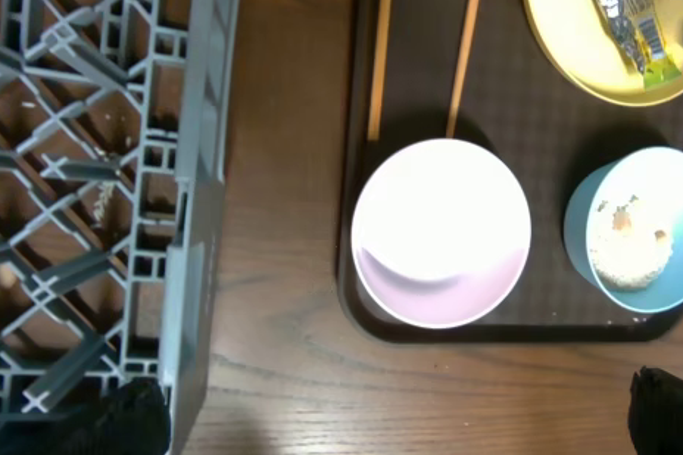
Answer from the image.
Q1. Considering the round yellow plate at x=565, y=16 and the thin wooden chopstick at x=461, y=61, which is farther from the gripper's fingertip position?
A1. round yellow plate

Q2. which way from the grey dish rack at x=36, y=25 are the jaws in the image, right or left?
A2. right

Q3. Look at the grey dish rack at x=36, y=25: is the black tray at x=555, y=133 to its left or its right in the photo?
A3. right

